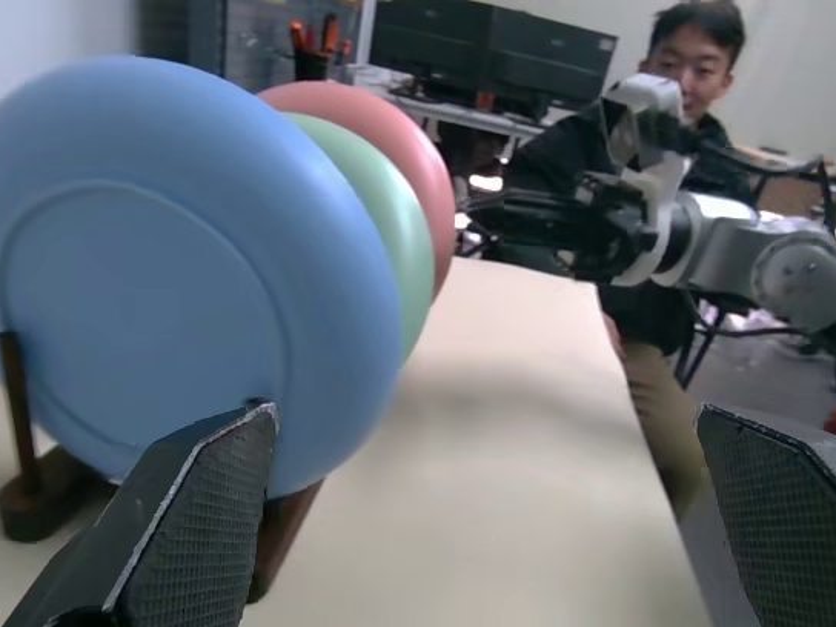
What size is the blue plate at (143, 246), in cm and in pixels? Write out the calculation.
True span ≈ 17.4 cm
Endpoints: (10, 97), (337, 463)
Span in the image = √((337 − 10)² + (463 − 97)²) = 491 px
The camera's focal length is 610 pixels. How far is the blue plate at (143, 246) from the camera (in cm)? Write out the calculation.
Depth = focal length × true span / span in the image = 610 × 17.4 / 491 = 21.6 cm
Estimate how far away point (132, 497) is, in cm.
6.6
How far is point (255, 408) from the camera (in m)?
0.097
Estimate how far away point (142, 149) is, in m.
0.193
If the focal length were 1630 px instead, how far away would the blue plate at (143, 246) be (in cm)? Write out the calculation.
Depth = focal length × true span / span in the image = 1630 × 17.4 / 491 = 57.8 cm
